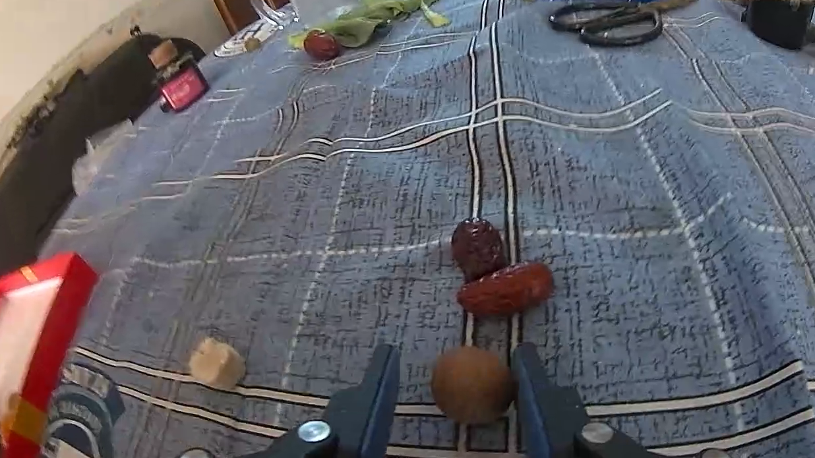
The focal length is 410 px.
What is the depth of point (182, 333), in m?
0.170
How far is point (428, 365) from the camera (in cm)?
13.5
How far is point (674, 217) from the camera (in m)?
0.147
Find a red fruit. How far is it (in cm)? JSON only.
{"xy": [323, 45], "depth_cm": 33.4}
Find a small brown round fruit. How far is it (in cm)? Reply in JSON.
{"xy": [473, 387], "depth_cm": 10.9}
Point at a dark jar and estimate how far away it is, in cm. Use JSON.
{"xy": [180, 78], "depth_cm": 37.4}
